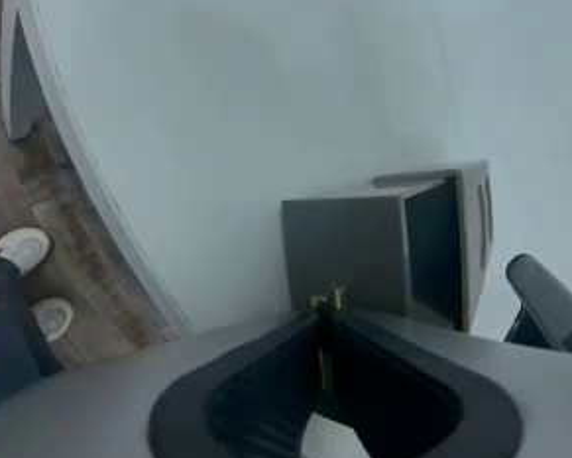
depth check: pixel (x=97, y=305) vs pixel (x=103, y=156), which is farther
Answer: pixel (x=97, y=305)
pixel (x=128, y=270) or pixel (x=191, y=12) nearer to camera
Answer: pixel (x=191, y=12)
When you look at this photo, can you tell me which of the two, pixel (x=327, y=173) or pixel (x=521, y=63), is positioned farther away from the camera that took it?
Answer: pixel (x=521, y=63)
